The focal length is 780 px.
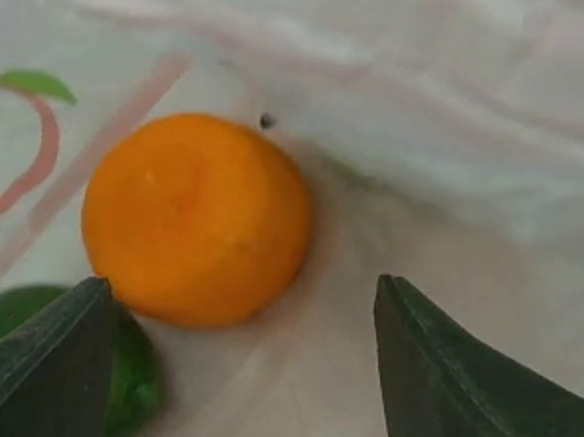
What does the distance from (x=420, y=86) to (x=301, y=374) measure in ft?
0.383

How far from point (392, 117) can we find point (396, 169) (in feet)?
0.073

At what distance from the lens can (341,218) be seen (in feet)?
0.959

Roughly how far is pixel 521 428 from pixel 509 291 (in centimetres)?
17.6

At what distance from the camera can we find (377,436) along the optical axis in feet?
0.815

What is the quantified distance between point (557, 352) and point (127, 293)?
139 mm

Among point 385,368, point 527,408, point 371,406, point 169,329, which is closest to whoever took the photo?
point 527,408

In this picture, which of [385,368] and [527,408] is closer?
[527,408]

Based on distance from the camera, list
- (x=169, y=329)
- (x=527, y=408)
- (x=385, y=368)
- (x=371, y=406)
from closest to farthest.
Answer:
(x=527, y=408), (x=385, y=368), (x=371, y=406), (x=169, y=329)

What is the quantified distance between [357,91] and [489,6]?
0.196ft

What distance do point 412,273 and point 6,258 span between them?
0.218 meters

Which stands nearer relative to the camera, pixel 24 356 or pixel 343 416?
pixel 24 356

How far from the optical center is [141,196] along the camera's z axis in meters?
0.269

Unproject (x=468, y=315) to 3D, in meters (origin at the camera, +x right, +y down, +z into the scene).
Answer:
(0.056, 0.031, 0.252)

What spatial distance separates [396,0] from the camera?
317mm

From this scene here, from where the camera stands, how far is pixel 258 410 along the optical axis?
0.275m

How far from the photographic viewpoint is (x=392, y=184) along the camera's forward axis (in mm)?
286

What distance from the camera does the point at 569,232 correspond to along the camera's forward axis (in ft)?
0.804

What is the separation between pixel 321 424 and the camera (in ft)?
0.854

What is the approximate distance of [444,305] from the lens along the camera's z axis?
25.8 cm

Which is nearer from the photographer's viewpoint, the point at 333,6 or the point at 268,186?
the point at 268,186

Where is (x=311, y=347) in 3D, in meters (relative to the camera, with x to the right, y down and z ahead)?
(0.007, 0.045, 0.274)

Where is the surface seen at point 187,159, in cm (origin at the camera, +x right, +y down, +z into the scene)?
(-3.6, -2.0, 26.6)
